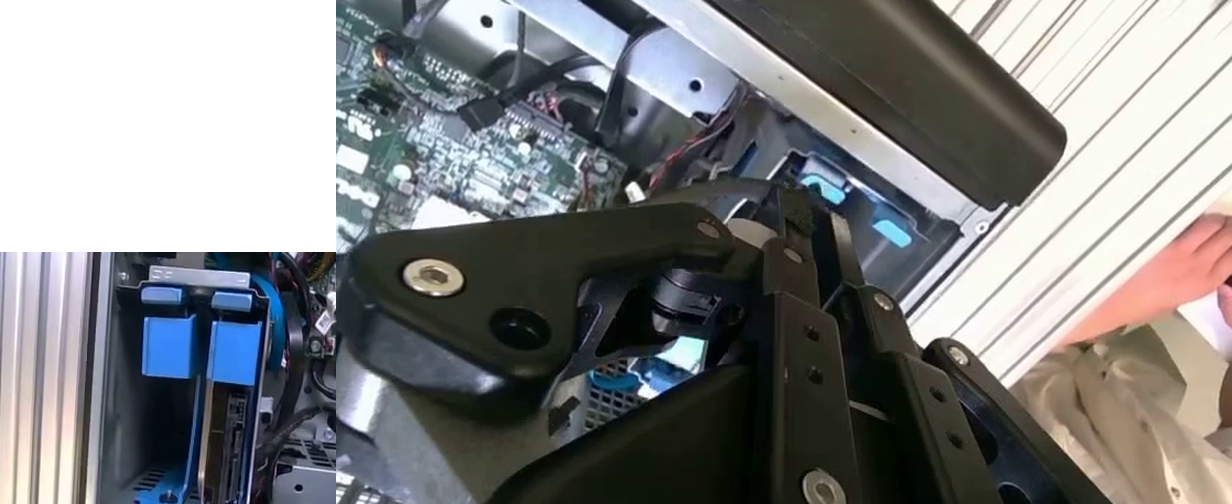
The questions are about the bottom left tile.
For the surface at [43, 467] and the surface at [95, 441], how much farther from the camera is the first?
0.189m

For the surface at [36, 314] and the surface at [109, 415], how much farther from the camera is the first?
0.160m

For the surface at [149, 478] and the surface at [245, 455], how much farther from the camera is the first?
0.073m

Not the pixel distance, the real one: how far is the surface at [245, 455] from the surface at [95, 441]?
0.068m

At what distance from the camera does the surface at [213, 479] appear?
0.199m

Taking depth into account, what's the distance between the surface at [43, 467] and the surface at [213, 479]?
0.224m

